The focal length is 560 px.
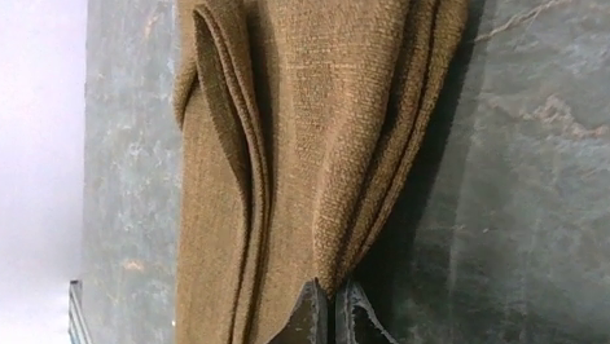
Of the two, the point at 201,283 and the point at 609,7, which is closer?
the point at 609,7

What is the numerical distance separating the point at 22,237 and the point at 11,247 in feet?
0.06

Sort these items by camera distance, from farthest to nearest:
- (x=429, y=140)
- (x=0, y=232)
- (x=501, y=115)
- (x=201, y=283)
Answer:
1. (x=0, y=232)
2. (x=201, y=283)
3. (x=429, y=140)
4. (x=501, y=115)

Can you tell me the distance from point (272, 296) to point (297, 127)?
0.200 feet

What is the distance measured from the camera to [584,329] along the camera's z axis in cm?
10.2

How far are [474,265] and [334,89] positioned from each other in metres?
0.06

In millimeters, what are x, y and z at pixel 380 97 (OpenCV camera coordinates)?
(18, -18, 136)

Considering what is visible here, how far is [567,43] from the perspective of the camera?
110mm

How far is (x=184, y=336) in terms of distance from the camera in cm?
26.4

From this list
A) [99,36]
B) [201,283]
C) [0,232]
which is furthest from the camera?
[0,232]

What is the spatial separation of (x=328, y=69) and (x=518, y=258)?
0.246ft

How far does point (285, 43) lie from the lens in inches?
7.19

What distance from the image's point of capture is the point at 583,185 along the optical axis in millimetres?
105

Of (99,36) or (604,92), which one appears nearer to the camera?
(604,92)

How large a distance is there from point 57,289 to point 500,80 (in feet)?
2.42

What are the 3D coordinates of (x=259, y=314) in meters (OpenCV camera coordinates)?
(-0.016, 0.053, 0.203)

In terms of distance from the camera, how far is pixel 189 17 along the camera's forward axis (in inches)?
8.61

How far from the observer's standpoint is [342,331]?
10.4 centimetres

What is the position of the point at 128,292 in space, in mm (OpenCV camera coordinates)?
(-140, 98, 450)

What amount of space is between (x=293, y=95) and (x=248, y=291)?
0.07 metres

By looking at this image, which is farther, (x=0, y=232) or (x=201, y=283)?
(x=0, y=232)

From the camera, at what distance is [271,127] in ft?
0.63

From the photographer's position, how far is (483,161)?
127 mm
